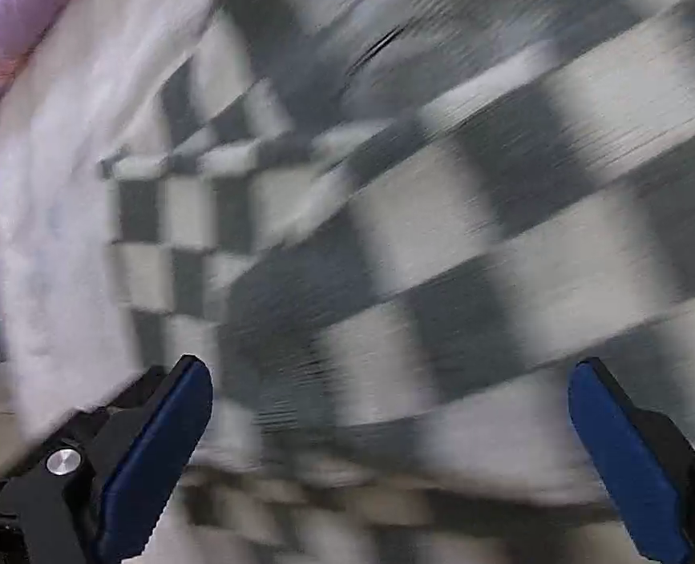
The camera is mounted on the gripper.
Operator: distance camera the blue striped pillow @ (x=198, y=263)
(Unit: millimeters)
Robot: I can't spot any blue striped pillow.
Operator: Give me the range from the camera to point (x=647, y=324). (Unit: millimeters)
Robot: I'd say 161 millimetres.
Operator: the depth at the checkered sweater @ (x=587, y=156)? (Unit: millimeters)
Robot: The checkered sweater @ (x=587, y=156) sits about 168 millimetres away.
